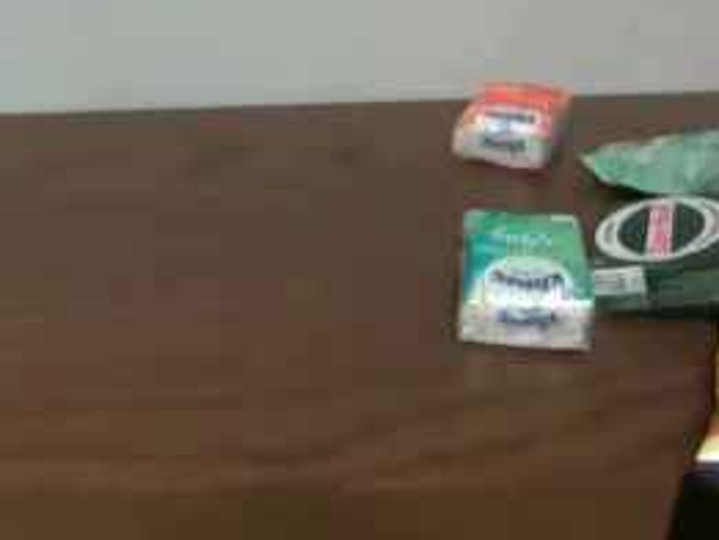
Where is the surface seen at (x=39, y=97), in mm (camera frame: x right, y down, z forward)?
(-218, -118, 580)

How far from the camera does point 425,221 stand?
0.491 meters

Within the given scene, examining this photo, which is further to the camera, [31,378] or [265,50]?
[265,50]

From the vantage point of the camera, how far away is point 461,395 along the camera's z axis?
373 mm

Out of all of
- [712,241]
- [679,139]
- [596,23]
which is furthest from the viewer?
[596,23]

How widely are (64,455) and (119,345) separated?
69 millimetres

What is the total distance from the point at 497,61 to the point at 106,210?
0.294 meters

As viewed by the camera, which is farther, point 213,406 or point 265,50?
point 265,50

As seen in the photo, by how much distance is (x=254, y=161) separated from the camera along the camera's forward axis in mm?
540

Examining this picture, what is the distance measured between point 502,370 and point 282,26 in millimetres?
302

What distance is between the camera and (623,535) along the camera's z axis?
321mm

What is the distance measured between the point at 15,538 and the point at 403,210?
0.914 ft

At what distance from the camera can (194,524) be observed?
304 millimetres

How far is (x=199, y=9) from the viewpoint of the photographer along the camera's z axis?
22.39 inches

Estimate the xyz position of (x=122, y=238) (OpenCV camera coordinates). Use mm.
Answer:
(-124, -16, 454)

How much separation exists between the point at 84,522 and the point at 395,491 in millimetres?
110

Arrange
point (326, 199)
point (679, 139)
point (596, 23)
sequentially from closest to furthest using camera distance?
point (326, 199), point (679, 139), point (596, 23)

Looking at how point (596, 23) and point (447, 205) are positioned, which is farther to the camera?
point (596, 23)

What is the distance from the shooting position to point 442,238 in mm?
475

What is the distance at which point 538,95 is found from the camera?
56.6 centimetres

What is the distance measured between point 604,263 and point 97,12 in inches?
13.56

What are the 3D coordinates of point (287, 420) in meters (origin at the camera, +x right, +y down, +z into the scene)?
(-0.029, 0.059, 0.353)

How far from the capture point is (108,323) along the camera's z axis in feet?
1.294
